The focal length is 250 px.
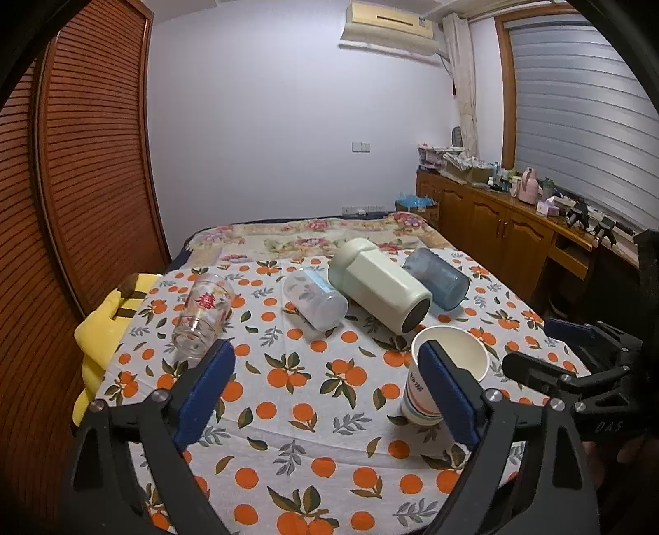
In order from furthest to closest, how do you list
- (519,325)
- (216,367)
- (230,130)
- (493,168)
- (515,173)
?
1. (230,130)
2. (493,168)
3. (515,173)
4. (519,325)
5. (216,367)

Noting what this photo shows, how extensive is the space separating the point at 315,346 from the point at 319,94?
7.145 feet

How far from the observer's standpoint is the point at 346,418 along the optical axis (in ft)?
0.716

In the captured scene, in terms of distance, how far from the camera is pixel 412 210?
1.960 metres

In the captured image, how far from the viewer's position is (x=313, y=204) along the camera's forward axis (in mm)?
2266

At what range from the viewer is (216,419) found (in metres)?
0.205

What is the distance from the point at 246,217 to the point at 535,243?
2252 mm

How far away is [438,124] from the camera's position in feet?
6.734

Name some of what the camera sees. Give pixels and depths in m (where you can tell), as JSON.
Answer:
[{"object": "wooden slatted door", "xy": [90, 156]}, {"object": "white paper cup", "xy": [470, 351], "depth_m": 0.193}, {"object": "wooden sideboard", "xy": [502, 230], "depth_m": 1.341}, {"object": "blue plastic cup", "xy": [438, 277], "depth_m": 0.353}, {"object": "frosted plastic cup", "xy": [315, 296], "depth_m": 0.314}, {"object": "cream tumbler", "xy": [379, 286], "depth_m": 0.309}]

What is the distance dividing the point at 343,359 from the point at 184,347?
19.4 centimetres

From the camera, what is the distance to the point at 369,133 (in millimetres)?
2025

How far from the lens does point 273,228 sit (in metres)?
1.408

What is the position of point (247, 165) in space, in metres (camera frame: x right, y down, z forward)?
(-0.689, -0.927, 1.965)

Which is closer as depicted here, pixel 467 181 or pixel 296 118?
pixel 467 181

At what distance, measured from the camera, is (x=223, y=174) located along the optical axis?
1950 millimetres

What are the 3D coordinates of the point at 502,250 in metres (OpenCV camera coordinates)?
(1.145, -0.150, 1.373)

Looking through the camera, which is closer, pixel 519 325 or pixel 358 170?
pixel 519 325

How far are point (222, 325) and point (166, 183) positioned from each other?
7.254 feet
